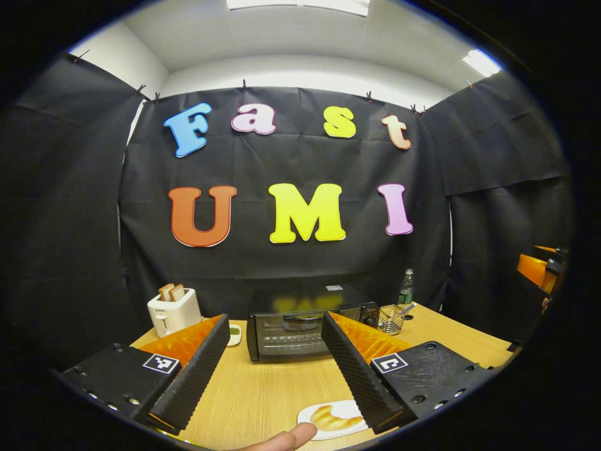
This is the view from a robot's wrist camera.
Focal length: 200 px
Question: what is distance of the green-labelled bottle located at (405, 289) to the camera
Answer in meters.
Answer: 0.635 m

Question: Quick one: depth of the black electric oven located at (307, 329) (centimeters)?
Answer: 41.0 cm

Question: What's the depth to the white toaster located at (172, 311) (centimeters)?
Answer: 42.1 cm

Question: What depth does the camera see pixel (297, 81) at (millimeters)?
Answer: 946 mm

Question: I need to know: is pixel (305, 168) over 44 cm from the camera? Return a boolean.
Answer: true

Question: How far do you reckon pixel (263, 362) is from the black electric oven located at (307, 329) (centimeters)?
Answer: 17.0 cm

